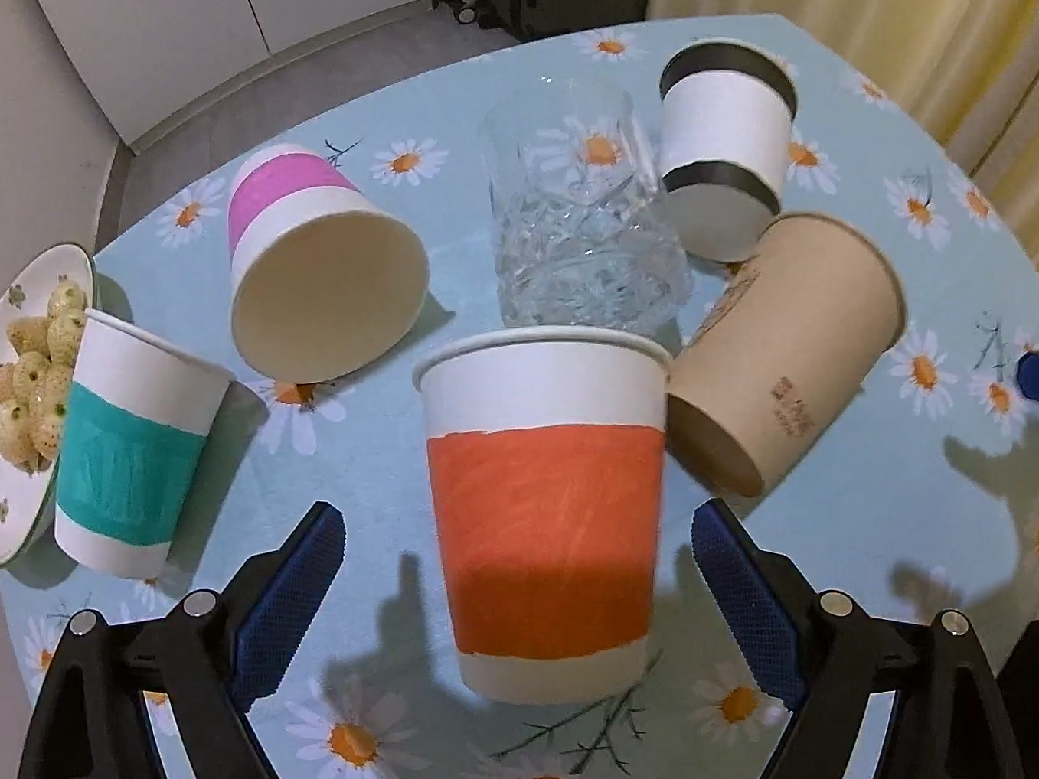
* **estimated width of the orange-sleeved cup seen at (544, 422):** 5.8 centimeters
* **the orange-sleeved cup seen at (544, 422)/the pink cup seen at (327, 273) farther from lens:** the pink cup
